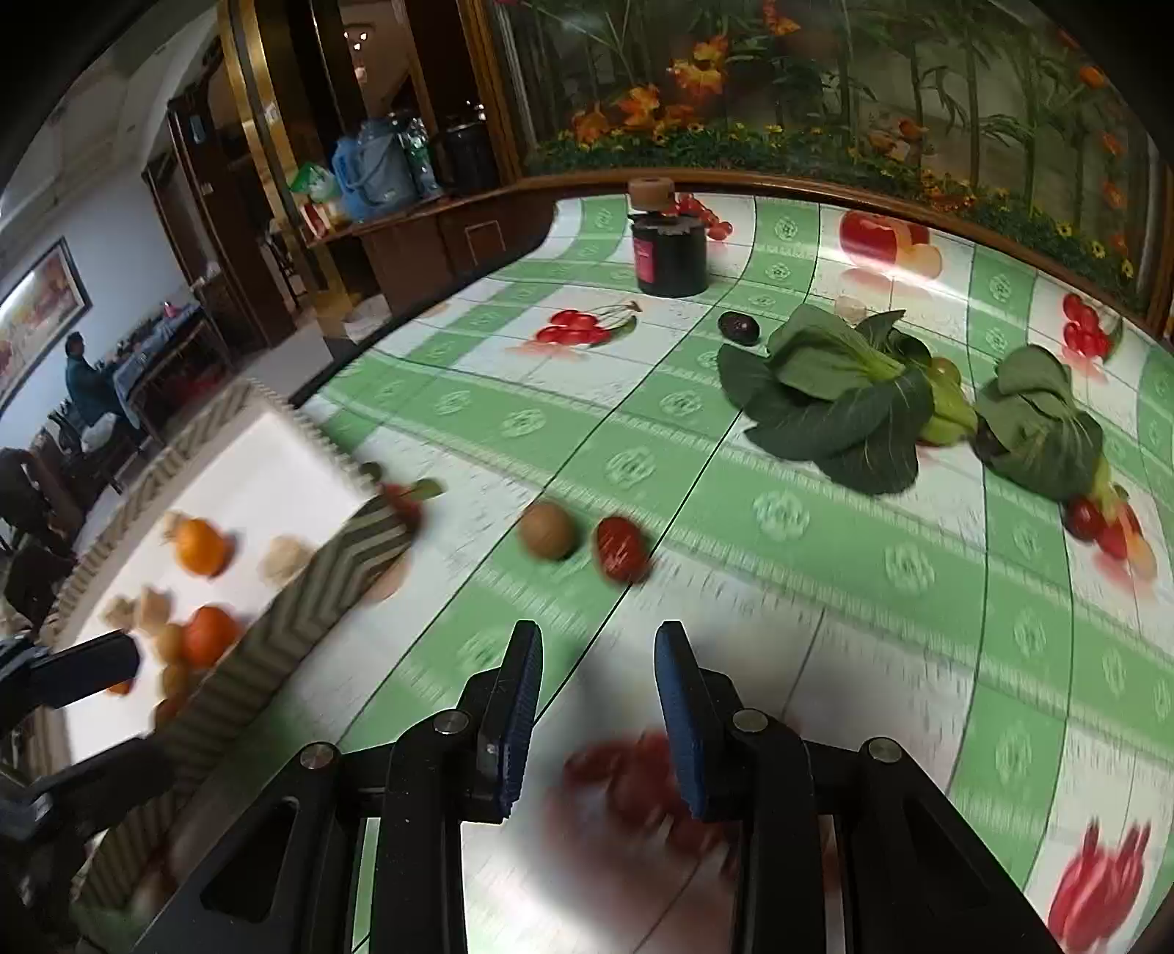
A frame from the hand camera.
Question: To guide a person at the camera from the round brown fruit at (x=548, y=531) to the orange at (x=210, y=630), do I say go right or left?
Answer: Left.

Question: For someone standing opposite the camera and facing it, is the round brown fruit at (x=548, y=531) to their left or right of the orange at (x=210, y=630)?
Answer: Left.

